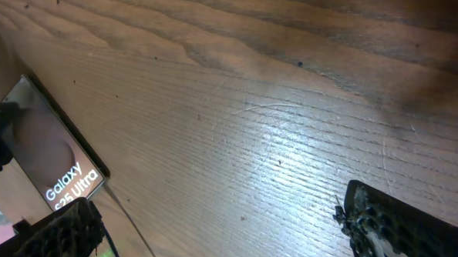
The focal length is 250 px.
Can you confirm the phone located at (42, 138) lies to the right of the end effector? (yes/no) No
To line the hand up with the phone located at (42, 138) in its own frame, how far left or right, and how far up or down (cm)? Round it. Left by 20 cm, down by 7 cm
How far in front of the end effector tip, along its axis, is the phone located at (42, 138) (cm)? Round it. Approximately 19 cm
